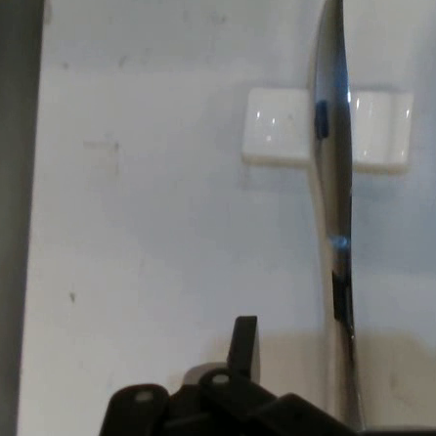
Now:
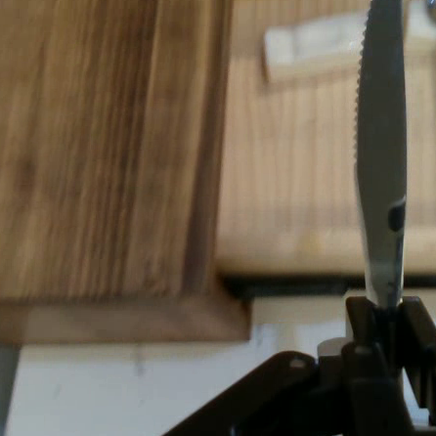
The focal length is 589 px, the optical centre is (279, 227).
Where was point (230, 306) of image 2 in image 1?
out of view
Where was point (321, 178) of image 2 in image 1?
out of view
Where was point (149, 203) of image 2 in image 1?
out of view
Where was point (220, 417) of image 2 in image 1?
on the gripper
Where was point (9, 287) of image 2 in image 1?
out of view
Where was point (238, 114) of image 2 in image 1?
out of view
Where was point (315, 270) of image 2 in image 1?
out of view
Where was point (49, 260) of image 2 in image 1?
out of view
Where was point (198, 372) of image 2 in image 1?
out of view
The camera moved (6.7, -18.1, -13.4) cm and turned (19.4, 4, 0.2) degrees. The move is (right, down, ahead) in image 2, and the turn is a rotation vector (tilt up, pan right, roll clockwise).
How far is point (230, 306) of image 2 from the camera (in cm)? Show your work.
In image 1: out of view, so can't triangulate
Depth ≈ 39.2 cm
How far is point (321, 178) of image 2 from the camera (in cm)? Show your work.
In image 1: out of view, so can't triangulate
Depth ≈ 47.2 cm
